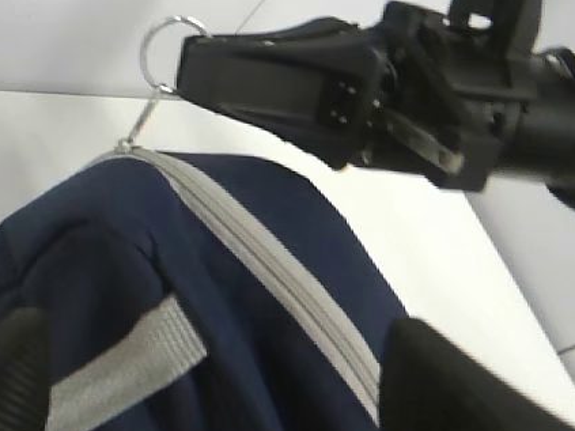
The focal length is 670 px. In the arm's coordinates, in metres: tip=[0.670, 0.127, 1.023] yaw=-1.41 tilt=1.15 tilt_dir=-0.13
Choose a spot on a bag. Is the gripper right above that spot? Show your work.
Bag: at (116, 248)
Going straight down, the gripper lands: below the picture
Error right in the picture ≈ -0.003 m
Error up in the picture ≈ 0.060 m
Picture right, in the arm's axes = (cos(yaw), sin(yaw)) = (cos(-1.41), sin(-1.41)) = (0.160, -0.987)
Picture up, in the arm's axes = (-sin(yaw), cos(yaw)) = (0.987, 0.160)
Move = error right * picture right + error up * picture up = -0.003 * (0.160, -0.987) + 0.060 * (0.987, 0.160) = (0.059, 0.013) m
Target = tip + move = (0.670, 0.127) + (0.059, 0.013) = (0.729, 0.140) m
Length of the move = sqrt(0.059^2 + 0.013^2) = 0.060 m
Lined up (within 0.02 m)? 0.060 >= 0.02, so no
